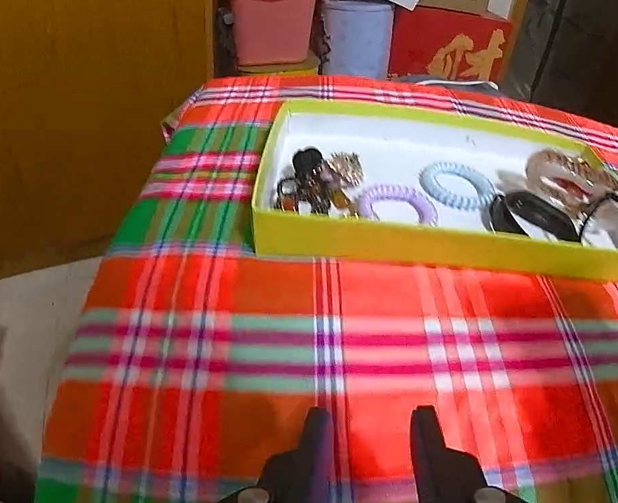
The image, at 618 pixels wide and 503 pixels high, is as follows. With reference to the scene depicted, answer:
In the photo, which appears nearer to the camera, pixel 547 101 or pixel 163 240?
pixel 163 240

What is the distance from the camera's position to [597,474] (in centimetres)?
14.4

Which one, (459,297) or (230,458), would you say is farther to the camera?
(459,297)

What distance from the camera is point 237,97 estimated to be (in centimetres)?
40.8

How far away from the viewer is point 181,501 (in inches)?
5.72

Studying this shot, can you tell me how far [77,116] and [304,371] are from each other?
731mm

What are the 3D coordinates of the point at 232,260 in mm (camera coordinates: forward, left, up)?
(242, 45, -5)

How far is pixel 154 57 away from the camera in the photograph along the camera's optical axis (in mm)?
647

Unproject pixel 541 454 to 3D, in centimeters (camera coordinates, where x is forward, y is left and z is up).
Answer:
(15.6, -10.8, -9.4)

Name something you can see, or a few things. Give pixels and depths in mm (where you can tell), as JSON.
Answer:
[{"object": "yellow tray", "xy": [447, 254], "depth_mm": 233}, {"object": "blue coil hair tie", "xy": [458, 184]}, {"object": "purple coil hair tie", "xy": [396, 202]}, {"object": "table", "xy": [380, 350], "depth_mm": 200}, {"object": "pink bin", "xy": [272, 19], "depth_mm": 850}, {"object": "red box", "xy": [447, 47], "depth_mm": 1095}]

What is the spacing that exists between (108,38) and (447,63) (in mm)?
957

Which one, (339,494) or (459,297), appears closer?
(339,494)

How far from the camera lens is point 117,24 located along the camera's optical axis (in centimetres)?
57.9

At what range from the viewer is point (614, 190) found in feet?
0.783

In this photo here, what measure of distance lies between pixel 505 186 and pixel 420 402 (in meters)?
0.209

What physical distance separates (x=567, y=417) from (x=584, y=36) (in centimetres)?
209.4

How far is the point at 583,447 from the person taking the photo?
0.156 meters

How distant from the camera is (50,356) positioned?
2.475 feet
